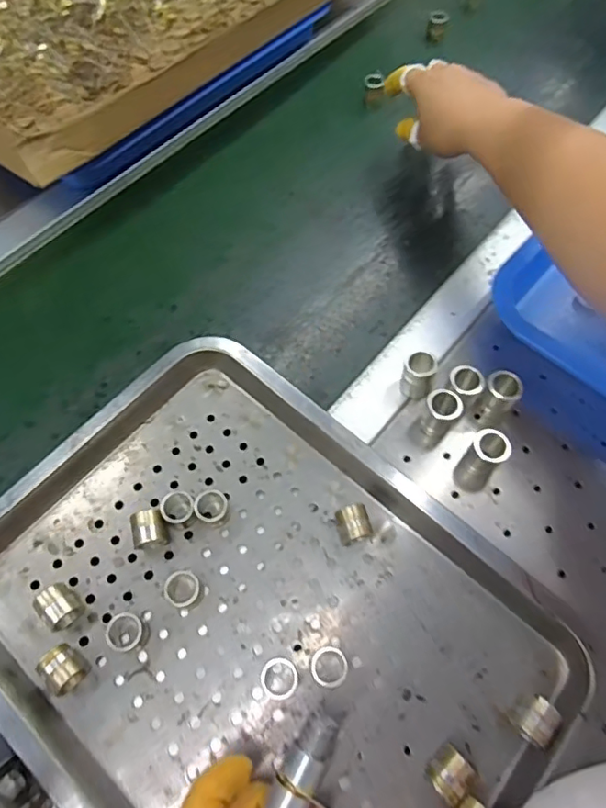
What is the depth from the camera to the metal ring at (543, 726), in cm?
29.5
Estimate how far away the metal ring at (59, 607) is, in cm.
32.0
